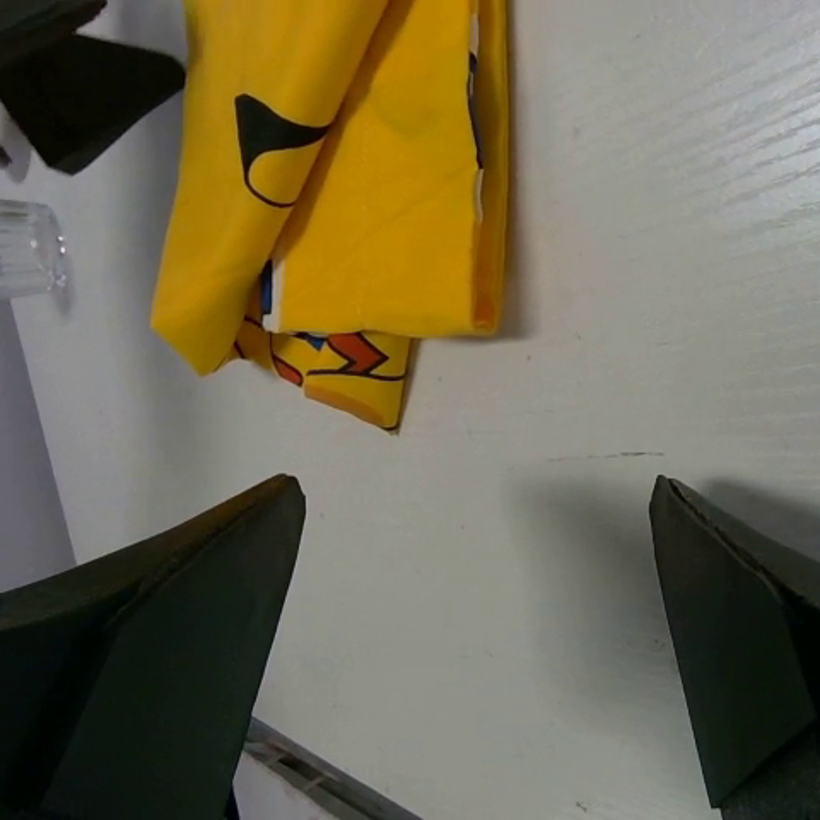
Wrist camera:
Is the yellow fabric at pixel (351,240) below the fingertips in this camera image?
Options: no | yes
no
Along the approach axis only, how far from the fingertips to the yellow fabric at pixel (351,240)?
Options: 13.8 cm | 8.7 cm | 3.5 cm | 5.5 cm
8.7 cm
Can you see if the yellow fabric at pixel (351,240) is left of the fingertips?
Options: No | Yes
Yes
